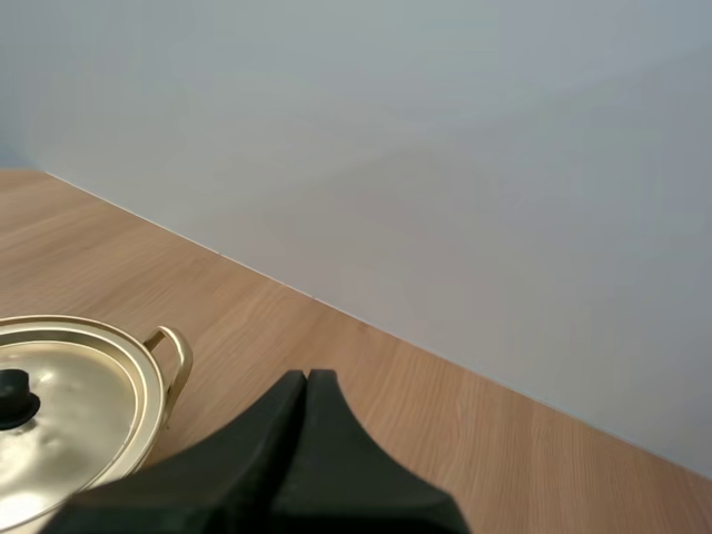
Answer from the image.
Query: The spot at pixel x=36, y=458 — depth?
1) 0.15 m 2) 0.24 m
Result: 2
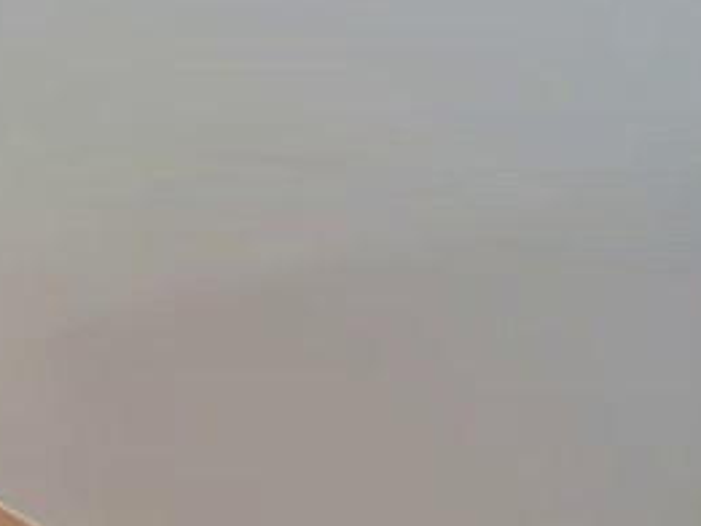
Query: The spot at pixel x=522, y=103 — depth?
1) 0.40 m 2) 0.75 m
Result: 1
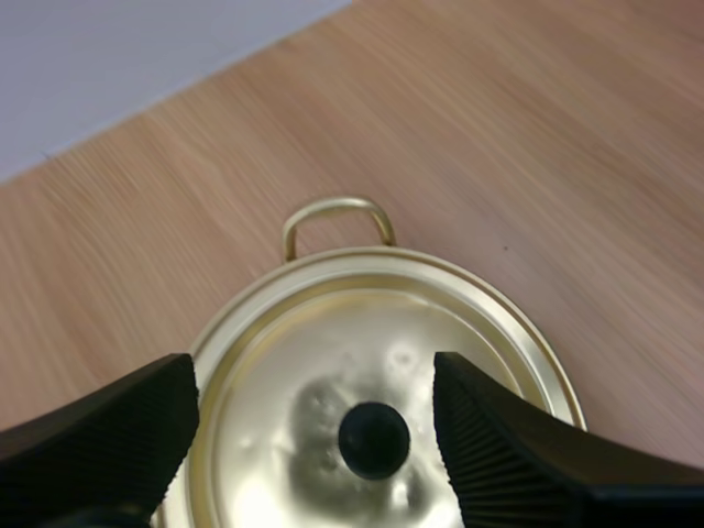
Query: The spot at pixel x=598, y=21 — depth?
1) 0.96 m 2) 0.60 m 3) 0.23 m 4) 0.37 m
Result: 4
